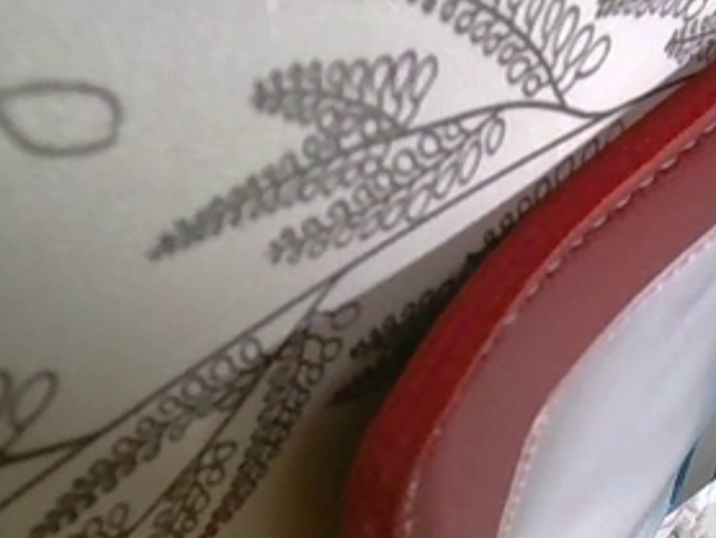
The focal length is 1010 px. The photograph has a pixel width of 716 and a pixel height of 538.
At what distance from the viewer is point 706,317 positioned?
10.6cm

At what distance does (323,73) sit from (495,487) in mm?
42

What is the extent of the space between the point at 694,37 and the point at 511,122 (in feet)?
0.077

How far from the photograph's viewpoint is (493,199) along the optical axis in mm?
66

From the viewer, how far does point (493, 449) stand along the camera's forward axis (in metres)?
0.075

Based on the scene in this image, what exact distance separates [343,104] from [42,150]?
0.016 m

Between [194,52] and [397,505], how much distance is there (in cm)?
3.5

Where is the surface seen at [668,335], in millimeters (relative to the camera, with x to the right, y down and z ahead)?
(31, 7, 99)

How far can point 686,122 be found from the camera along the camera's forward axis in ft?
0.253

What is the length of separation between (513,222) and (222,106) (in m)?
0.031

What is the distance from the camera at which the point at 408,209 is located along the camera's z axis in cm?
5.9

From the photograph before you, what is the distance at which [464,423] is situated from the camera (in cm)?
7.0

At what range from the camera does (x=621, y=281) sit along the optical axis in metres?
0.077

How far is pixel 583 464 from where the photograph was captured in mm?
96

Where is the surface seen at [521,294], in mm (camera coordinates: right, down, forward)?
(11, 2, 67)

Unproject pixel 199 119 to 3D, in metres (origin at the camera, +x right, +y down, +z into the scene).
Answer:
(-0.007, -0.006, 0.043)

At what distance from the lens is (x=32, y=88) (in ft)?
0.119
